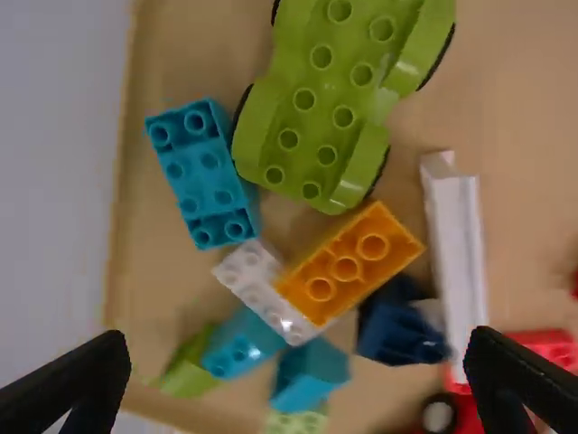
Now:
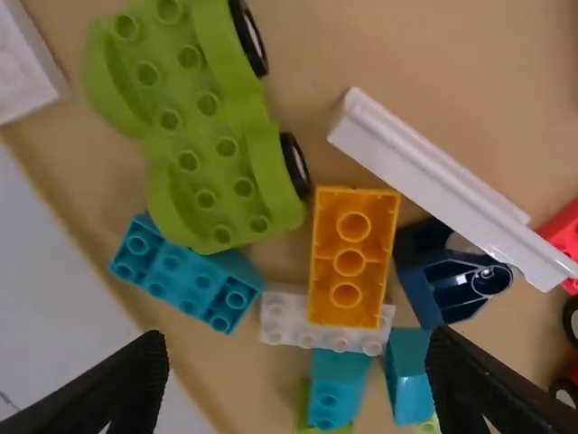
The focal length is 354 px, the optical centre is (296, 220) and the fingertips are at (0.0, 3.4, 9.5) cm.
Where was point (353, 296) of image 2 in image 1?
[322, 294]
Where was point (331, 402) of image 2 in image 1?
[239, 359]
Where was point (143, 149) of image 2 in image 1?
[277, 59]
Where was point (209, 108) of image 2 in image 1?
[360, 78]
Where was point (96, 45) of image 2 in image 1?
out of view
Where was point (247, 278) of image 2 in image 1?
[253, 219]
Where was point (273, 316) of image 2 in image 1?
[244, 262]
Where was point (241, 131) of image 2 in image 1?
[365, 115]
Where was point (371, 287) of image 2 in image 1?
[342, 296]
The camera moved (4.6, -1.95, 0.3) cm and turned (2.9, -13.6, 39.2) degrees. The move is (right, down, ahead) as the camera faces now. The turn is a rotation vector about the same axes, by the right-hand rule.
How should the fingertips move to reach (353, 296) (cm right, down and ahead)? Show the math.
Match in image 1: (322, 294)
Lens distortion: small
With the camera's turn undone = (322, 294) rotated by (-2.9, 13.6, -39.2) degrees = (455, 252)
Disparity in x = 455 - 353 = 102 px
Pixels from centre = 455 - 296 = 159 px
Depth = (focal length * move right - pixels from centre * move ahead) / disparity = (354 * 4.6 - 159 * 0.3) / 102 = (1628.4 - 47.7) / 102 = 1580.7 / 102 = 15.5 cm
Right of the camera = (x - centre x) * depth / focal length = (353 - 296) * 15.5 / 354 = 2.5 cm
Down from the camera = (y - centre y) * depth / focal length = (296 - 220) * 15.5 / 354 = 3.3 cm
Offset = (right, down, depth) - fingertips = (2.5, 3.3, 15.5) - (0.0, 3.4, 9.5) = (2.5, -0.1, 6.0) cm
Between the fingers? no
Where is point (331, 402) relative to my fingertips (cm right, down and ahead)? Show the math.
Match in image 1: (239, 359)
Lens distortion: small
With the camera's turn undone = (239, 359) rotated by (-2.9, 13.6, -39.2) degrees = (428, 359)
Disparity in x = 428 - 331 = 97 px
Pixels from centre = 428 - 296 = 132 px
Depth = (focal length * move right - pixels from centre * move ahead) / disparity = (354 * 4.6 - 132 * 0.3) / 97 = (1628.4 - 39.6) / 97 = 1588.8 / 97 = 16.4 cm
Right of the camera = (x - centre x) * depth / focal length = (331 - 296) * 16.4 / 354 = 1.6 cm
Down from the camera = (y - centre y) * depth / focal length = (402 - 220) * 16.4 / 354 = 8.4 cm
Offset = (right, down, depth) - fingertips = (1.6, 8.4, 16.4) - (0.0, 3.4, 9.5) = (1.6, 5.0, 6.9) cm
Between the fingers? no
